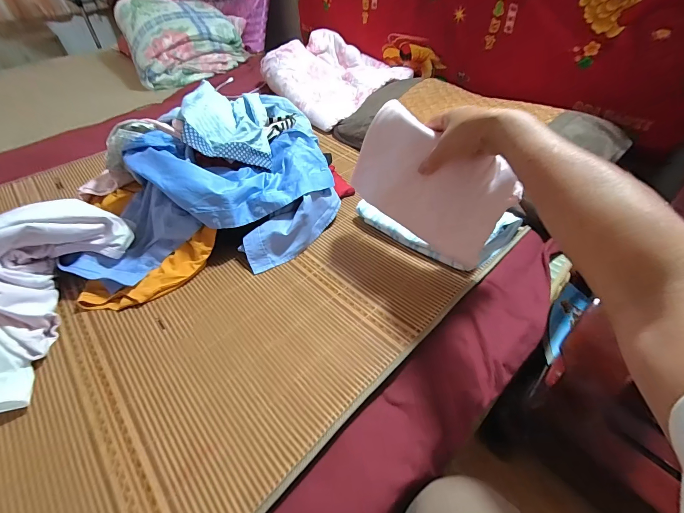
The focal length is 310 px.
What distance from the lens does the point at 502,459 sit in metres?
0.716

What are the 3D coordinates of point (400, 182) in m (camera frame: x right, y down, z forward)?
(0.090, -0.114, 0.486)

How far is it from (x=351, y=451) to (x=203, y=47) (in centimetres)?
141.2

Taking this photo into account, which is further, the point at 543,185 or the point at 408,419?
the point at 408,419

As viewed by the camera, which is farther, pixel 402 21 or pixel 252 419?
pixel 402 21

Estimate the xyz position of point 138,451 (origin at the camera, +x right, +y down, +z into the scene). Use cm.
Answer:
(-24.3, 23.3, 37.6)

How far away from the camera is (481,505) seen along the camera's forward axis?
30.6cm

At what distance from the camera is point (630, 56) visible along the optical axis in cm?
64.3

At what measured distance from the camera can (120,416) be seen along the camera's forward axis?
0.403 meters

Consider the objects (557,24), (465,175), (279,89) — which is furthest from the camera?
(279,89)

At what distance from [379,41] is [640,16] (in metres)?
0.664

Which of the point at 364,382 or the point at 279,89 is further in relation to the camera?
the point at 279,89

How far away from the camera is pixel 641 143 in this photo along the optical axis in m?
0.722

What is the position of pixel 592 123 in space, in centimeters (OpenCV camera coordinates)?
(52.4, -27.8, 65.8)

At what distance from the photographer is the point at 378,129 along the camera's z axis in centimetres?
49.1

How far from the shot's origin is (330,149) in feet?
2.910

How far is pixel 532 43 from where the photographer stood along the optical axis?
0.743m

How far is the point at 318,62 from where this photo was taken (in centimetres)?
110.7

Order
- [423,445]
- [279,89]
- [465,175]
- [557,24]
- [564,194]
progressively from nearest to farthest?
[564,194] < [423,445] < [465,175] < [557,24] < [279,89]

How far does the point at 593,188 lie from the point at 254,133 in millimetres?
559

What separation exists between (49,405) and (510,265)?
715mm

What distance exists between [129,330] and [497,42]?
1.025m

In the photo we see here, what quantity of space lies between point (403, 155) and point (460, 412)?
367mm
